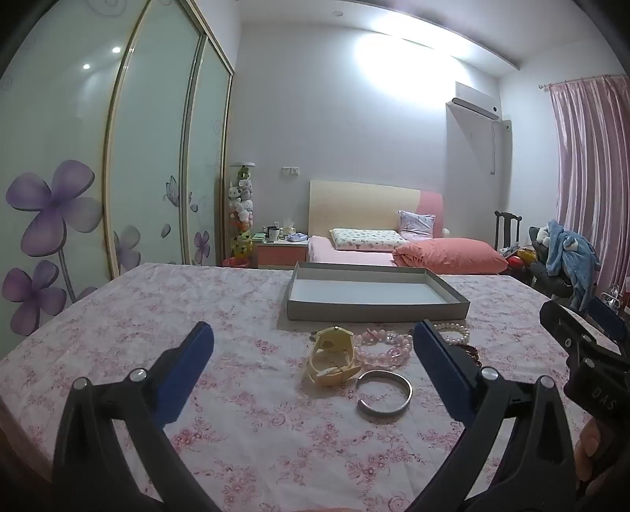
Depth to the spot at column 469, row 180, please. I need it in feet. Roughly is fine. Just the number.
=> 8
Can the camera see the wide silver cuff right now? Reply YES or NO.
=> YES
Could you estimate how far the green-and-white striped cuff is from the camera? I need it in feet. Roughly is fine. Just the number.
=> not visible
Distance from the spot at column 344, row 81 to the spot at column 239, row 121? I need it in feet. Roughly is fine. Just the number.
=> 4
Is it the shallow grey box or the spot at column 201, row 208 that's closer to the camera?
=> shallow grey box
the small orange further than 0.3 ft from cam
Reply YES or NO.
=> not in the image
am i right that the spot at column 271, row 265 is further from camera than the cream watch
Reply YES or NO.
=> YES
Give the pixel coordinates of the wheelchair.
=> can't see any wheelchair
